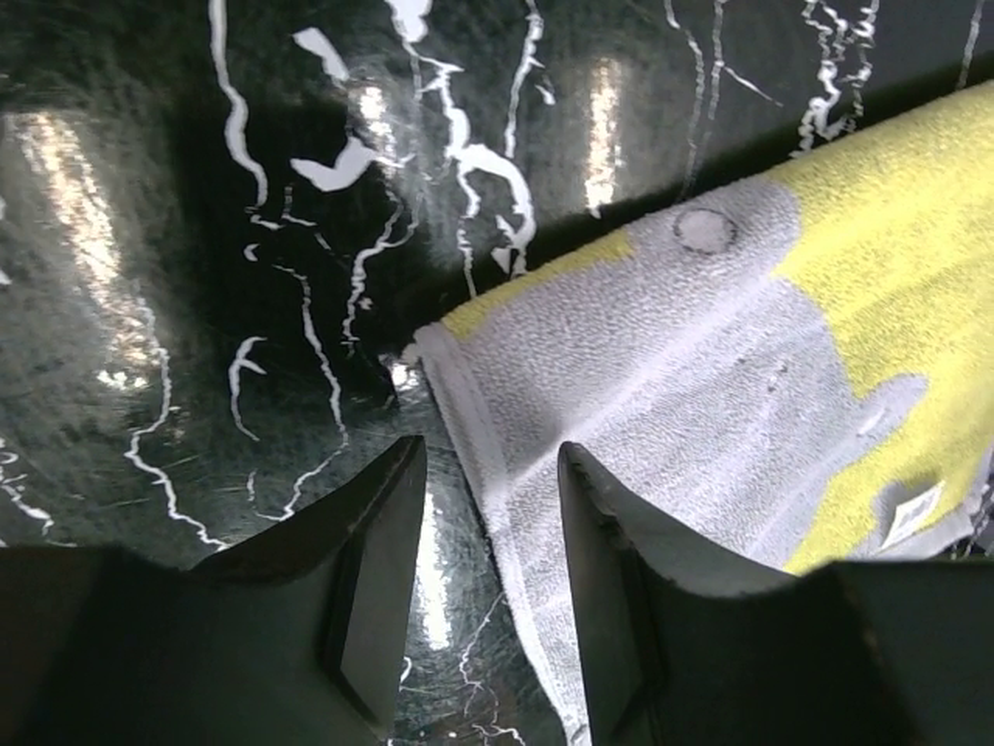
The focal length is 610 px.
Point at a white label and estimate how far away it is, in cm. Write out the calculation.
Position in the image: (912, 513)
Edges: (882, 544), (944, 482)
Size in the image = √((944 - 882)² + (544 - 482)²) = 88 px
True size ≈ 4.1 cm
Distance = focal length · true size / size in the image = 610 · 4.1 / 88 = 28.4 cm
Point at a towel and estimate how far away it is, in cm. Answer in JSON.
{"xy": [768, 350], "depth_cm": 18.8}
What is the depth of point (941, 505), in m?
0.296
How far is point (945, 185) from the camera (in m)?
0.173
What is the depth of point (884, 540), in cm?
28.6
